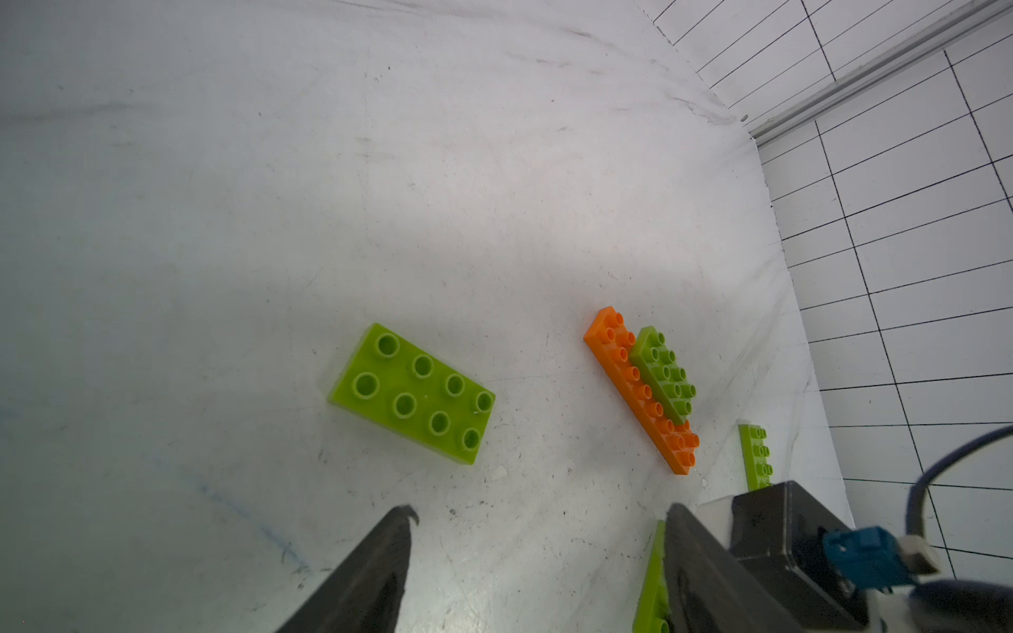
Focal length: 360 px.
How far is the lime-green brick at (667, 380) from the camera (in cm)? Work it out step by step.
True size ~ 6.6 cm
Edges: (638, 334), (689, 415)
Apparent size = sqrt((689 - 638)**2 + (415 - 334)**2) = 96 px
Depth = focal length * true size / apparent size = 360 * 6.6 / 96 = 24.8 cm
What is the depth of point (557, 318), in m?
0.22
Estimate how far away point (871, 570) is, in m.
0.13
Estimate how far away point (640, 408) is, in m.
0.24
